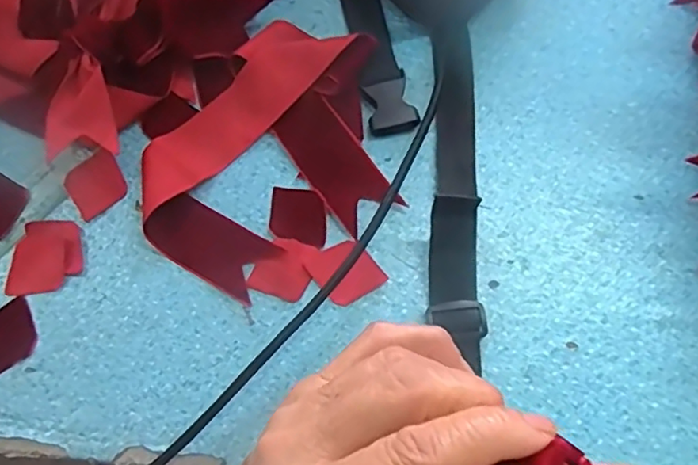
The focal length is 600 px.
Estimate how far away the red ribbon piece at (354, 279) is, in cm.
33.9
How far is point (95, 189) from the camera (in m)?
0.358
